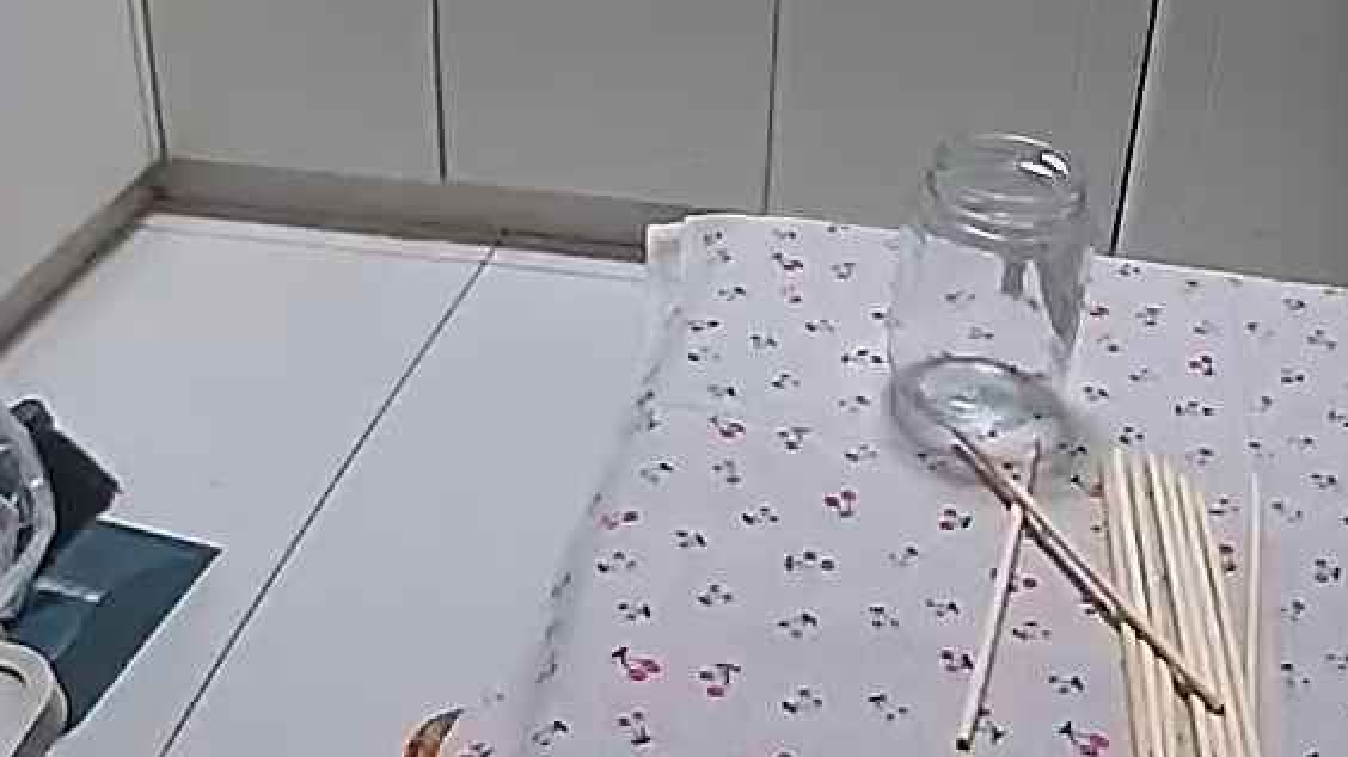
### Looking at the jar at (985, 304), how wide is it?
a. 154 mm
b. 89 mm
b.

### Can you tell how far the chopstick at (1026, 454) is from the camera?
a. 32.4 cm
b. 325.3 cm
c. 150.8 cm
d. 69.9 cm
d.

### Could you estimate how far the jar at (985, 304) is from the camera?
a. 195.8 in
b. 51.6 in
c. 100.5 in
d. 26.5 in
d.

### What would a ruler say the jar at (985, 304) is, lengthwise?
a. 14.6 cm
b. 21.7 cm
a.

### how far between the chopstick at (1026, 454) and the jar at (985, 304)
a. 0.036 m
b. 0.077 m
b.

